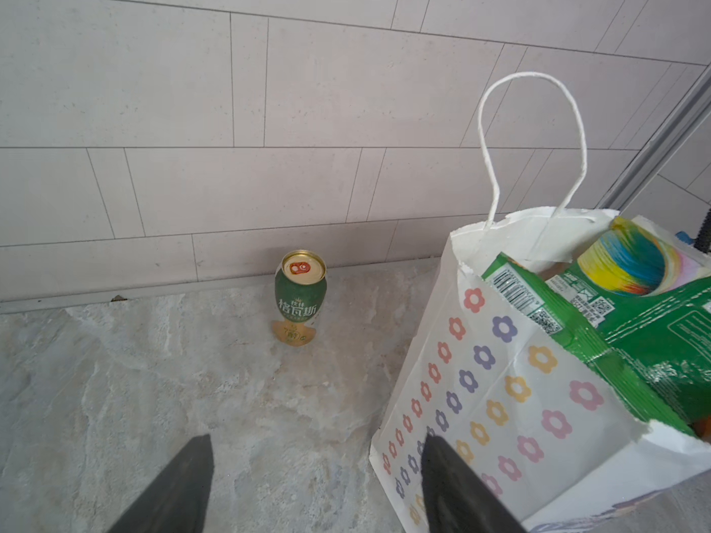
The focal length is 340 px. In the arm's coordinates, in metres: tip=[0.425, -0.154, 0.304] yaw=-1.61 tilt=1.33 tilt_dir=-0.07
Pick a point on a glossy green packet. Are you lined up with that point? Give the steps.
Glossy green packet: pixel (525, 292)
Spot straight below the gripper: below the image
Offset right in the image ≈ 0.144 m
Offset up in the image ≈ 0.111 m
Image right, in the arm's axes = (cos(yaw), sin(yaw)) = (cos(-1.61), sin(-1.61)) = (-0.039, -0.999)
Image up, in the arm's axes = (-sin(yaw), cos(yaw)) = (0.999, -0.039)
Move = offset right × image right + offset up × image up = 0.144 × (-0.039, -0.999) + 0.111 × (0.999, -0.039) = (0.105, -0.148) m
Goal = tip + move = (0.425, -0.154) + (0.105, -0.148) = (0.530, -0.302) m
Length of the move = √(0.105² + (-0.148)²) = 0.181 m
Lined up (within 0.02 m)? 0.181 ≥ 0.02, so no
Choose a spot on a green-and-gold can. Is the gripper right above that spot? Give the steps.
Green-and-gold can: pixel (299, 277)
Spot straight below the gripper: below the image
Offset right in the image ≈ 0.008 m
Offset up in the image ≈ 0.248 m
Image right, in the arm's axes = (cos(yaw), sin(yaw)) = (cos(-1.61), sin(-1.61)) = (-0.039, -0.999)
Image up, in the arm's axes = (-sin(yaw), cos(yaw)) = (0.999, -0.039)
Move = offset right × image right + offset up × image up = 0.008 × (-0.039, -0.999) + 0.248 × (0.999, -0.039) = (0.247, -0.018) m
Goal = tip + move = (0.425, -0.154) + (0.247, -0.018) = (0.672, -0.172) m
Length of the move = √(0.247² + (-0.018)²) = 0.248 m
Lined up (within 0.02 m)? 0.248 ≥ 0.02, so no
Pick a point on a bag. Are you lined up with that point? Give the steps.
Bag: pixel (491, 388)
Spot straight below the gripper: below the image
Offset right in the image ≈ 0.113 m
Offset up in the image ≈ 0.061 m
Image right, in the arm's axes = (cos(yaw), sin(yaw)) = (cos(-1.61), sin(-1.61)) = (-0.039, -0.999)
Image up, in the arm's axes = (-sin(yaw), cos(yaw)) = (0.999, -0.039)
Move = offset right × image right + offset up × image up = 0.113 × (-0.039, -0.999) + 0.061 × (0.999, -0.039) = (0.057, -0.115) m
Goal = tip + move = (0.425, -0.154) + (0.057, -0.115) = (0.482, -0.269) m
Length of the move = √(0.057² + (-0.115)²) = 0.128 m
Lined up (within 0.02 m)? 0.128 ≥ 0.02, so no
